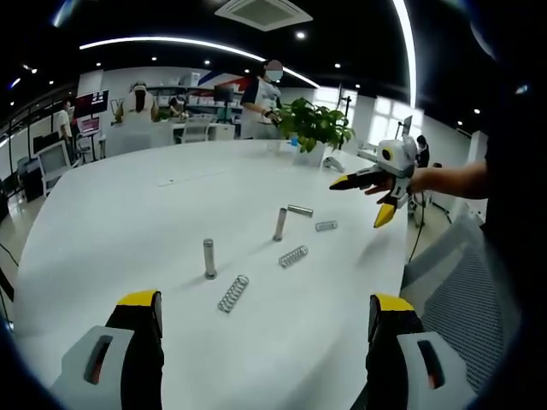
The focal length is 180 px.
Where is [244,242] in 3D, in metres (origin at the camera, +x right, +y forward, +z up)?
(-0.043, 0.290, -0.049)

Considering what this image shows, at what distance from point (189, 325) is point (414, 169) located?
44.6 cm

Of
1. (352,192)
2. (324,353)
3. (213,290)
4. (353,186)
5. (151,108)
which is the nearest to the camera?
(324,353)

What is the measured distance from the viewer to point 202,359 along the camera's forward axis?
0.121 metres

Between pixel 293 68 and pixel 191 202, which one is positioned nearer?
pixel 191 202

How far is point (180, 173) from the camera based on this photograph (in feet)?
1.719

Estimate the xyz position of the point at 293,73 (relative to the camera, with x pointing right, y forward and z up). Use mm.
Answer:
(672, 4111, 4020)

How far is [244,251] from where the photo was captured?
0.885 feet

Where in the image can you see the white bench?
(111, 231)

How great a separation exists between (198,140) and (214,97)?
1.357 metres

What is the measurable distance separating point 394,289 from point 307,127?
741 mm

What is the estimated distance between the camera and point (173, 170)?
546mm

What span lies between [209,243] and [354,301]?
0.661 feet

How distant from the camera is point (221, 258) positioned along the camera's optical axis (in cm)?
24.9

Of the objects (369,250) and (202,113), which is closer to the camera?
(369,250)

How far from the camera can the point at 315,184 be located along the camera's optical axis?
0.600m

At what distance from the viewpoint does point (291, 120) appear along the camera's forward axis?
0.780 meters

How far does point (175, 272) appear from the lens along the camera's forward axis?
20.8 cm
